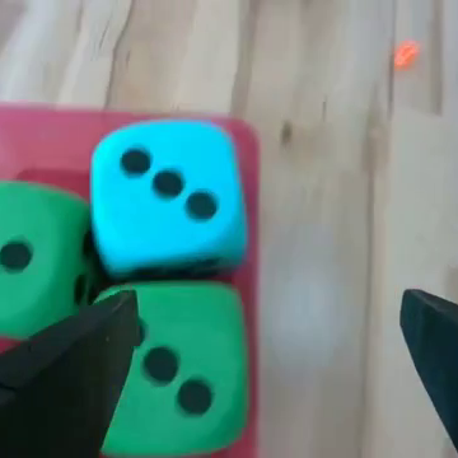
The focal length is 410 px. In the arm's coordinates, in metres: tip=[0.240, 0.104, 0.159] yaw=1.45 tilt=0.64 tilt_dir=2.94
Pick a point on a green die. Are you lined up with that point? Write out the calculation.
Green die: at (0, 277)
Spot straight below the gripper: (244, 328)
Gap right in the picture ≈ -0.118 m
Gap up in the picture ≈ 0.022 m
Picture right, in the arm's axes = (cos(yaw), sin(yaw)) = (cos(1.45), sin(1.45)) = (0.121, 0.993)
Picture up, in the arm's axes = (-sin(yaw), cos(yaw)) = (-0.993, 0.121)
Move = gap right × picture right + gap up × picture up = -0.118 × (0.121, 0.993) + 0.022 × (-0.993, 0.121) = (-0.036, -0.115) m
Target = tip + move = (0.240, 0.104) + (-0.036, -0.115) = (0.204, -0.011) m
Length of the move = √((-0.036)² + (-0.115)²) = 0.121 m
Lined up (within 0.02 m)? 0.121 ≥ 0.02, so no
